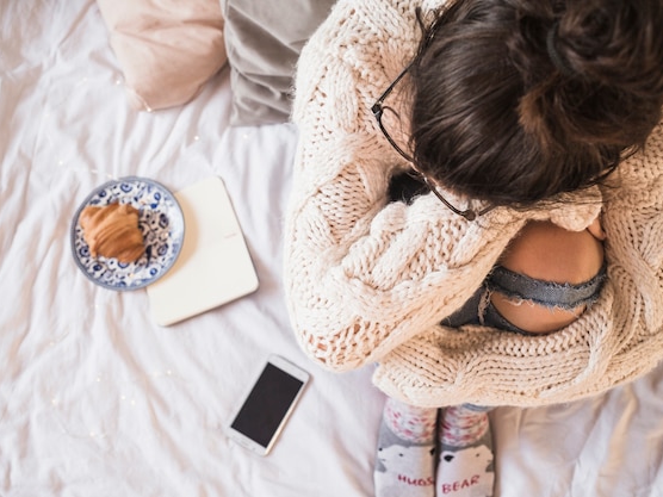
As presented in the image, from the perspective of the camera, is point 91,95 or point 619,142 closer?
point 619,142

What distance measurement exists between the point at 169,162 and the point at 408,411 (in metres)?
0.55

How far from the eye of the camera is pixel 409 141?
49cm

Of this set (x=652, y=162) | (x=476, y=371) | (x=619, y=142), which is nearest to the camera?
(x=619, y=142)

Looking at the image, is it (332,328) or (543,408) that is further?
(543,408)

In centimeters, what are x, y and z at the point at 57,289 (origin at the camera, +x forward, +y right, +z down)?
(96, -43, 6)

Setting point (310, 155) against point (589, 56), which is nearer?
point (589, 56)

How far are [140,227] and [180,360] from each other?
22 centimetres

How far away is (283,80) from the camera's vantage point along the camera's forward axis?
3.08 feet

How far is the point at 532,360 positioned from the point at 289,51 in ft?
1.82

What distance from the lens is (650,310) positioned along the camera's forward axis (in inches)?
25.4

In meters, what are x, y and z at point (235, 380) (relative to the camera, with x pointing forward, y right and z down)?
(0.92, -0.15, 0.20)

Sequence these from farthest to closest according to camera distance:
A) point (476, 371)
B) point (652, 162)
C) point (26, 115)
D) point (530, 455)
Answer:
point (26, 115) > point (530, 455) > point (476, 371) > point (652, 162)

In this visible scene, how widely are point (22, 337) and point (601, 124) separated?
2.86 ft

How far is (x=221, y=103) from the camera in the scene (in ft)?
3.39

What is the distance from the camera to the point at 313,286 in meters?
0.62

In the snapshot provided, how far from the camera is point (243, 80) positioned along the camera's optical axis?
974 millimetres

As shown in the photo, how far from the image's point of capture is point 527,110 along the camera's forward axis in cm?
39

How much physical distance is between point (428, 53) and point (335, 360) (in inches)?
12.5

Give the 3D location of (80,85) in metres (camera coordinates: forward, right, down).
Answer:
(1.05, -0.43, -0.28)

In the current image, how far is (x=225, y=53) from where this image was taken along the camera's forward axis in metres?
1.02

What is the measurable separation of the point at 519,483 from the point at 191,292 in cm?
55

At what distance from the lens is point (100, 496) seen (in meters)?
0.87
